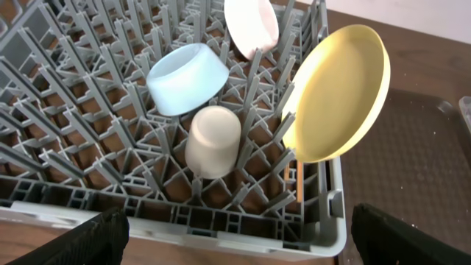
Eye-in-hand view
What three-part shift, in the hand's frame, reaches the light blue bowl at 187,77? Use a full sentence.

Seen from the gripper's frame, the fingertips reach the light blue bowl at 187,77 by moving 2.4 inches to the left, 0.2 inches up and 8.6 inches forward.

